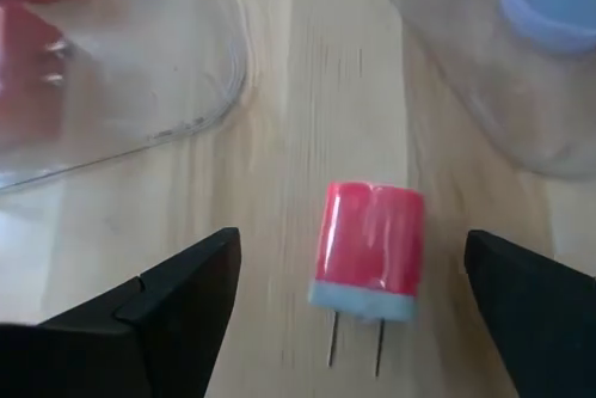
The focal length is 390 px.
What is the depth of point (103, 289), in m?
0.14
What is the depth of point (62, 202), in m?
0.15
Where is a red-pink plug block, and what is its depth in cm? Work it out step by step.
Pixel: (372, 252)
Opposite edges: (359, 315), (381, 186)
Span in the image = sqrt((381 - 359)**2 + (315 - 186)**2) = 131 px
True span ~ 3.5 cm
Distance from the camera = focal length * true span / span in the image = 390 * 3.5 / 131 = 10.4 cm
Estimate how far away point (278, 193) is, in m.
0.14
